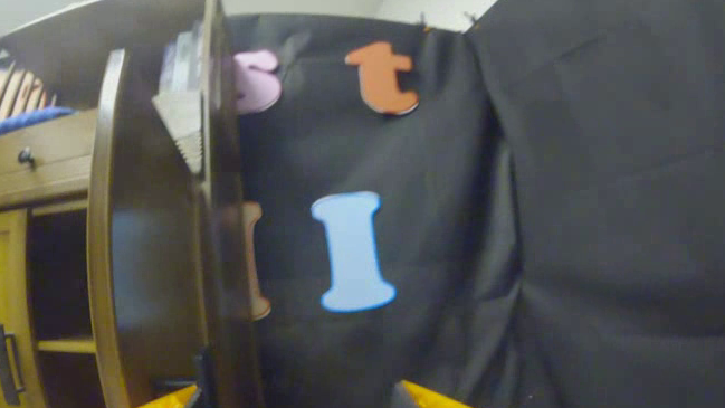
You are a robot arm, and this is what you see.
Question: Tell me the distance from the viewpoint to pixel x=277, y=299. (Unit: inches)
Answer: Approximately 29.6 inches.

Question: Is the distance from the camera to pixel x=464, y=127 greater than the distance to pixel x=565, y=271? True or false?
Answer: true

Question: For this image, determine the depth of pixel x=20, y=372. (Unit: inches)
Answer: I'd say 10.3 inches.

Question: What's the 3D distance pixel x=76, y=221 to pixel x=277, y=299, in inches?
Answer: Around 18.5 inches, point to point.

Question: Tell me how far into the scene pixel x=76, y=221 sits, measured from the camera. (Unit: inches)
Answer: 16.2 inches or so.

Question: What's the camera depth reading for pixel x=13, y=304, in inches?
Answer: Around 11.5 inches.

